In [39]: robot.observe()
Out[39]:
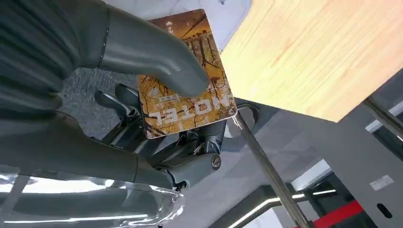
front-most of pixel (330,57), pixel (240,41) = pixel (240,41)
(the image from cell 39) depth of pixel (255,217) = 2.804 metres
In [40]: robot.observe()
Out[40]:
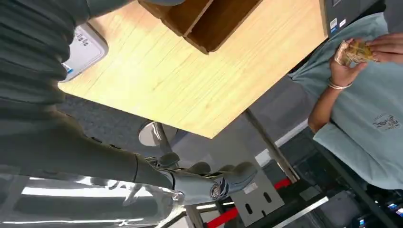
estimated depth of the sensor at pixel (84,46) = 0.257 metres
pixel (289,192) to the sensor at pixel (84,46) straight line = 1.019 metres
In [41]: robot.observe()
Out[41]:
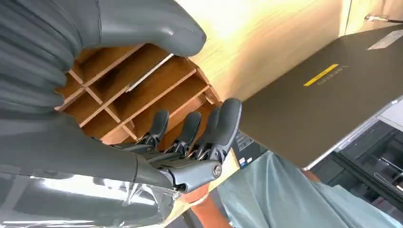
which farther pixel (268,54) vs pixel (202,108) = pixel (268,54)
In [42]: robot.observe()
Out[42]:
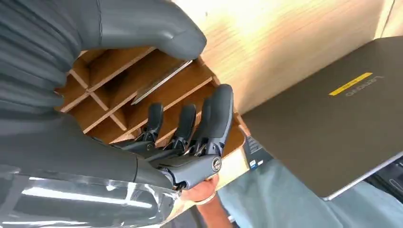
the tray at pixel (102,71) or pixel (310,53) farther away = pixel (310,53)
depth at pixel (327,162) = 0.218 metres
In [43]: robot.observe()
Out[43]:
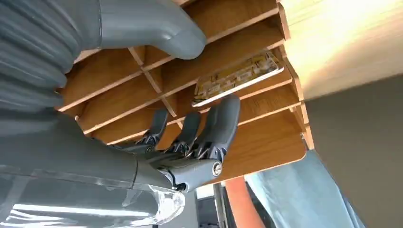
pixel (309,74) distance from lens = 0.311 metres
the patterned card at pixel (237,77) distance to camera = 0.125 metres
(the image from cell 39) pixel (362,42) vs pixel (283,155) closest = pixel (362,42)
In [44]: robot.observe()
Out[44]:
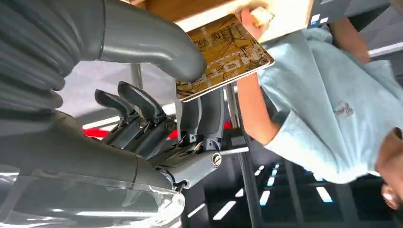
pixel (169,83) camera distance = 2.680 metres
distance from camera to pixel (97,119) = 3.251 metres
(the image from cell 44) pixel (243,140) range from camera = 1.085 metres
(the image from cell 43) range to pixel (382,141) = 0.239 metres
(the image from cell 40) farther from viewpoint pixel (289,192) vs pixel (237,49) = pixel (289,192)
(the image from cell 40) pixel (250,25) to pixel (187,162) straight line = 2.131 metres
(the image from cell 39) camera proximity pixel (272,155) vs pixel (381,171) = pixel (381,171)
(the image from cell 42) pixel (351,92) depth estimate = 0.306 metres
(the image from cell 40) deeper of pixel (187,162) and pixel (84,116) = pixel (187,162)
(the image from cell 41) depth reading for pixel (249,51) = 0.377 metres
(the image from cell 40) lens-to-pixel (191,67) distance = 0.397 metres
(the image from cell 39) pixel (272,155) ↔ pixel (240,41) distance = 2.211 metres
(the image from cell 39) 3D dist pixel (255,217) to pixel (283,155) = 1.072 metres
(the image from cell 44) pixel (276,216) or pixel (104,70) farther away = pixel (276,216)
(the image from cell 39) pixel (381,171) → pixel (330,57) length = 0.687 metres
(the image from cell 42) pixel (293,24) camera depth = 0.325 metres
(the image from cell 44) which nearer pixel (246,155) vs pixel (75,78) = pixel (75,78)
